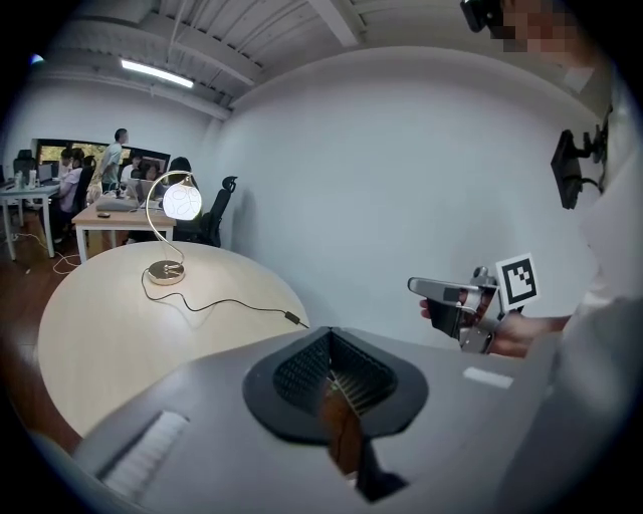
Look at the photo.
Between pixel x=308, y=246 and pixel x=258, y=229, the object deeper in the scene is pixel x=258, y=229.
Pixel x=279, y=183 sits 1249 millimetres from the camera.
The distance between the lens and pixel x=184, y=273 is 508 millimetres.
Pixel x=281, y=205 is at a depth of 1230 millimetres.
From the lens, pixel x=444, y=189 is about 628 millimetres away.
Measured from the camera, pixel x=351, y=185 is 901 millimetres away.
